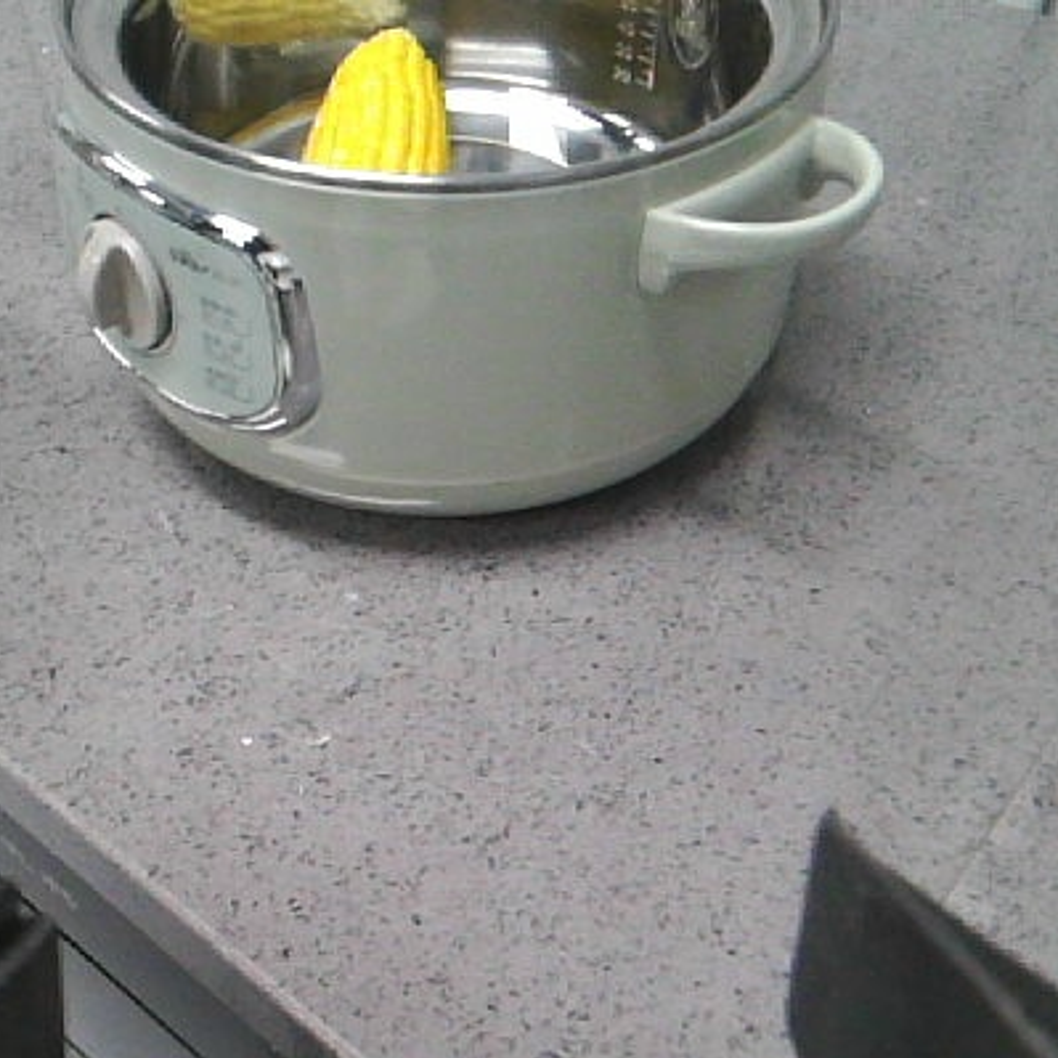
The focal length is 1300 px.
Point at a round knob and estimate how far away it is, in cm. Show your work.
Location: (123, 290)
Edges: (96, 218), (145, 350)
Apparent size = √((145 - 96)² + (350 - 218)²) = 141 px
Actual size ≈ 3.9 cm
Depth = focal length × actual size / apparent size = 1300 × 3.9 / 141 = 36.0 cm
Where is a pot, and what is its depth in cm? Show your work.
Location: (513, 330)
Edges: (75, 257), (804, 257)
Apparent size = 804 - 75 = 729 px
Actual size ≈ 20.1 cm
Depth = focal length × actual size / apparent size = 1300 × 20.1 / 729 = 35.8 cm
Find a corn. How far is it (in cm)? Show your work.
Location: (383, 120)
Edges: (326, 94), (442, 103)
Apparent size = √((442 - 326)² + (103 - 94)²) = 116 px
Actual size ≈ 4.0 cm
Depth = focal length × actual size / apparent size = 1300 × 4.0 / 116 = 44.8 cm
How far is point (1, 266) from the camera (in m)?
0.54
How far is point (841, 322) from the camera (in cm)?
50.7
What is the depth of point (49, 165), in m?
0.59
